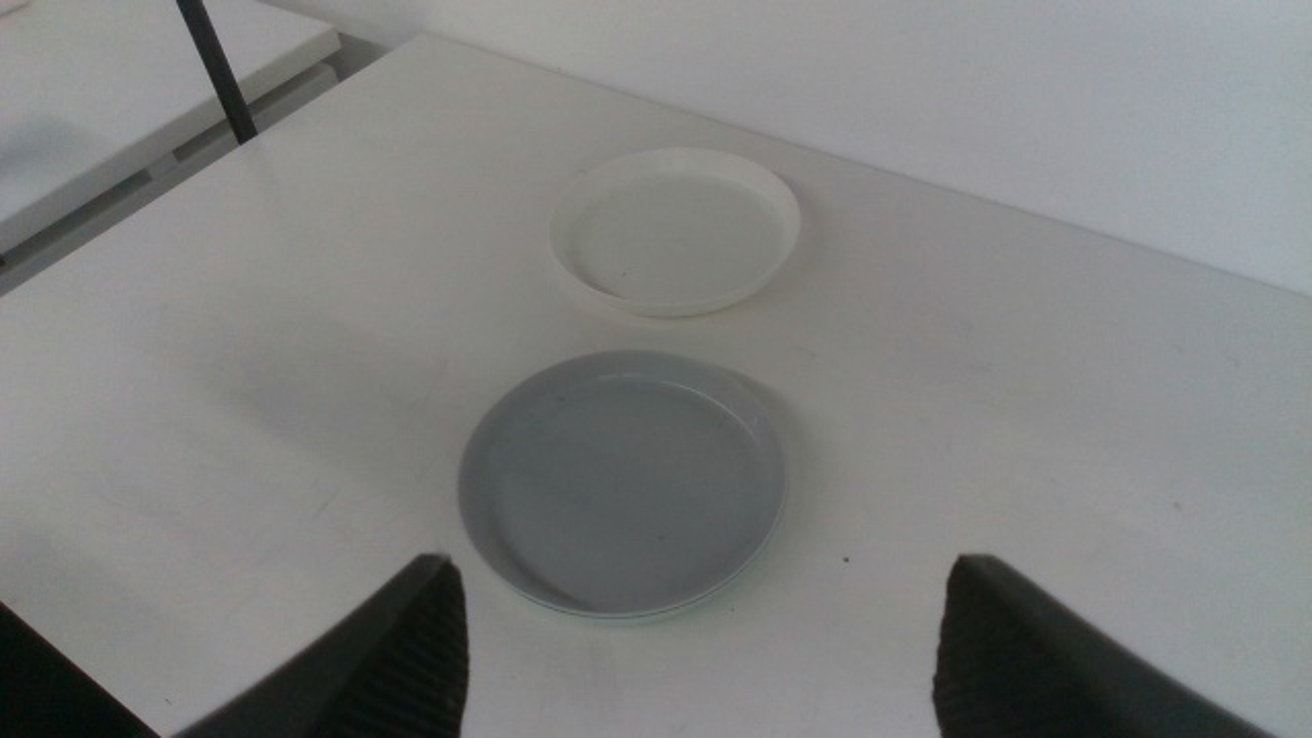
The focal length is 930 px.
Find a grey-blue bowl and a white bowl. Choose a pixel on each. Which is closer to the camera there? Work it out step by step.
Grey-blue bowl: pixel (620, 482), depth ≈ 53.7 cm
White bowl: pixel (677, 230), depth ≈ 67.8 cm
Depths: 53.7 < 67.8
Closer to the camera: grey-blue bowl
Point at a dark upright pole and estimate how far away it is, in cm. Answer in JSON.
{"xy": [216, 64], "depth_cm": 75.8}
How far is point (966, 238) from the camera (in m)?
0.659
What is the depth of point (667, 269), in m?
0.651
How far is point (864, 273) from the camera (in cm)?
64.1
